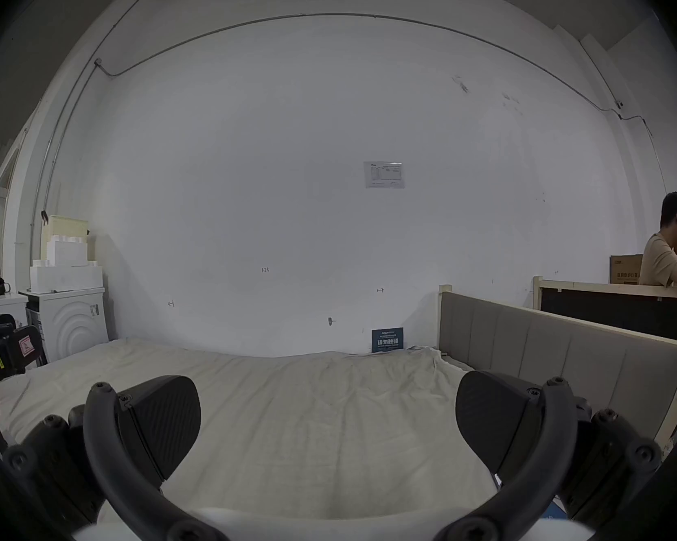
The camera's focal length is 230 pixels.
closer: pixel (x=434, y=382) or pixel (x=317, y=286): Pixel (x=434, y=382).
shallower of pixel (x=219, y=231) and pixel (x=318, y=409): Pixel (x=318, y=409).
camera-to-pixel (x=341, y=201) distance: 1200 mm.
lens-to-pixel (x=251, y=265) distance: 1185 mm.
pixel (x=339, y=188) distance from viewpoint: 1198 mm.
true distance pixel (x=339, y=188) to pixel (x=318, y=409): 1044 mm.
